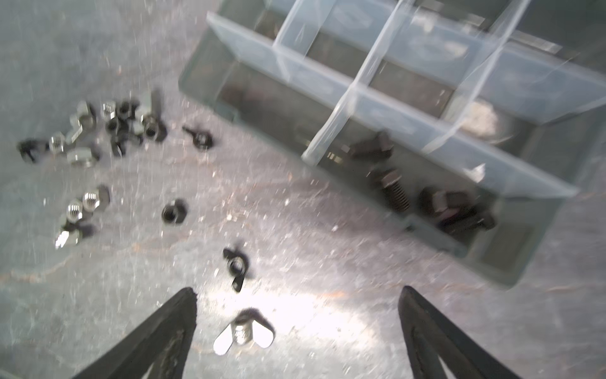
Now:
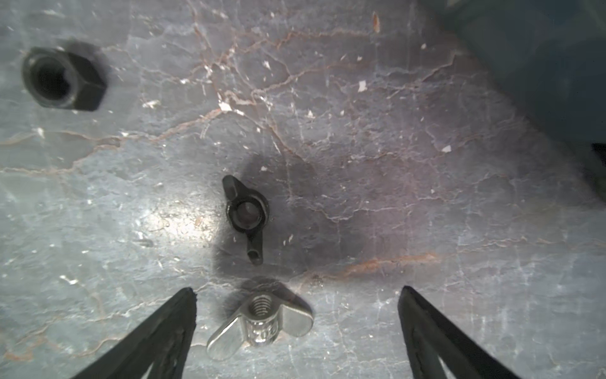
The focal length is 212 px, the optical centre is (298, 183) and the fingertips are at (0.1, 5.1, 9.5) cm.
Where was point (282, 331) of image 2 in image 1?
[253, 341]
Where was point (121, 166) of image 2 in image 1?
[187, 246]
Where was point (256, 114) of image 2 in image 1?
[241, 219]
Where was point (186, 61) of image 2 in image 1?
[215, 200]
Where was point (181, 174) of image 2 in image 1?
[210, 249]
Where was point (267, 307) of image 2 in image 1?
[245, 322]
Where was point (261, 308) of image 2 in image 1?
[242, 322]
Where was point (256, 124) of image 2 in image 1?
[241, 223]
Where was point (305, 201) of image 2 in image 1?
[265, 261]
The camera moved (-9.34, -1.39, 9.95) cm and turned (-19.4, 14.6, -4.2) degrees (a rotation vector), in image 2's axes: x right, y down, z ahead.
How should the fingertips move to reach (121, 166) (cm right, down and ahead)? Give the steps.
Match in image 1: (187, 246)
Lens distortion: small
Without the rotation = (187, 246) rotated by (19.4, -14.6, 4.2) degrees = (110, 165)
Shift in x = 110 - 121 = -11 px
Pixels from centre = 110 - 298 = -188 px
Depth = (focal length * move right - pixels from centre * move ahead) / shift = (212 * (-9.34) - (-188) * 9.95) / (-11) = (-1980.08 - (-1870.6)) / (-11) = -109.48 / (-11) = 10.0 cm
Right of the camera = (x - centre x) * depth / focal length = (121 - 298) * 10.0 / 212 = -8.3 cm
Down from the camera = (y - centre y) * depth / focal length = (166 - 183) * 10.0 / 212 = -0.8 cm
From the fingertips = (right, down, depth) - fingertips = (-8.3, -0.8, 10.0) - (0.1, 5.1, 9.5) = (-8.4, -5.9, 0.5) cm
Would the fingertips close on that exact spot? no
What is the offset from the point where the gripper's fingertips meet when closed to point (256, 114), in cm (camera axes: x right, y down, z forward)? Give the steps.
Match in image 1: (241, 219)
Lens distortion: small
Without the rotation = (241, 219) rotated by (19.4, -14.6, 4.2) degrees = (176, 139)
Shift in x = 176 - 256 = -80 px
Pixels from centre = 176 - 298 = -122 px
Depth = (focal length * move right - pixels from centre * move ahead) / shift = (212 * (-9.34) - (-122) * 9.95) / (-80) = (-1980.08 - (-1213.9)) / (-80) = -766.18 / (-80) = 9.6 cm
Right of the camera ≈ -1.9 cm
Down from the camera ≈ -2.9 cm
From the fingertips = (right, down, depth) - fingertips = (-1.9, -2.9, 9.6) - (0.1, 5.1, 9.5) = (-2.0, -8.0, 0.1) cm
Would the fingertips close on that exact spot? no
